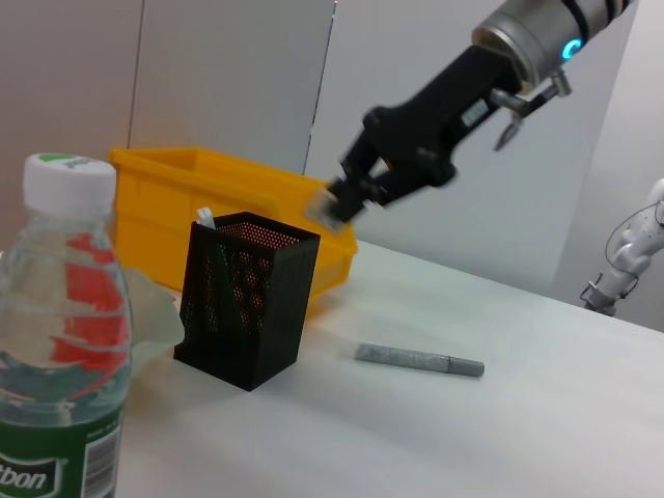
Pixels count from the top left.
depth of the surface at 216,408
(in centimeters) 43.1 centimeters
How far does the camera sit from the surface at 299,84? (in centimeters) 90.3 centimeters
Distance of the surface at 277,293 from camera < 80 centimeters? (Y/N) Y
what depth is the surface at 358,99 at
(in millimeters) 948 millimeters
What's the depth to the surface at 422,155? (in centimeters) 41.9 centimeters
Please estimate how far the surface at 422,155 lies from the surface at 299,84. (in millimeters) 525 millimeters
